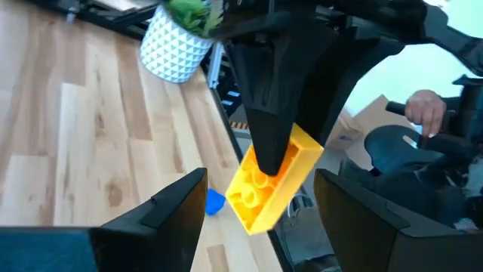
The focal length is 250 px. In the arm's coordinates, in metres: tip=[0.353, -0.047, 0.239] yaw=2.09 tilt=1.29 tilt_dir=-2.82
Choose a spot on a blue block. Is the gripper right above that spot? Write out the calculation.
Blue block: at (215, 199)
Going straight down, the gripper lands: below the image
Offset right in the image: about 0.081 m
Offset up in the image: about 0.158 m
Image right, in the arm's axes = (cos(yaw), sin(yaw)) = (cos(2.09), sin(2.09)) = (-0.496, 0.868)
Image up, in the arm's axes = (-sin(yaw), cos(yaw)) = (-0.868, -0.496)
Move = offset right * image right + offset up * image up = 0.081 * (-0.496, 0.868) + 0.158 * (-0.868, -0.496) = (-0.177, -0.008) m
Target = tip + move = (0.353, -0.047) + (-0.177, -0.008) = (0.176, -0.055) m
Length of the move = sqrt((-0.177)^2 + (-0.008)^2) = 0.177 m
Lined up (within 0.02 m)? 0.177 >= 0.02, so no
